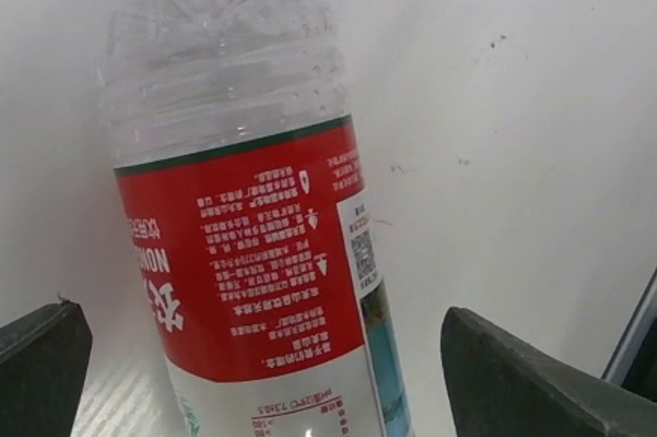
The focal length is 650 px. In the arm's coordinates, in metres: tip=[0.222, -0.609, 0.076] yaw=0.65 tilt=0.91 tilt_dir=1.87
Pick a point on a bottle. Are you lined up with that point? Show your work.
Bottle: pixel (260, 286)
Spot straight below the gripper: (261, 318)
Offset right in the image: about -0.001 m
Offset up in the image: about 0.008 m
Image right, in the arm's axes = (cos(yaw), sin(yaw)) = (cos(0.65), sin(0.65)) = (0.796, 0.605)
Image up, in the arm's axes = (-sin(yaw), cos(yaw)) = (-0.605, 0.796)
Move = offset right * image right + offset up * image up = -0.001 * (0.796, 0.605) + 0.008 * (-0.605, 0.796) = (-0.006, 0.006) m
New position = tip + move = (0.222, -0.609) + (-0.006, 0.006) = (0.216, -0.603) m
Distance to move = sqrt((-0.006)^2 + 0.006^2) = 0.008 m
Lined up (within 0.02 m)? 0.008 < 0.02, so yes
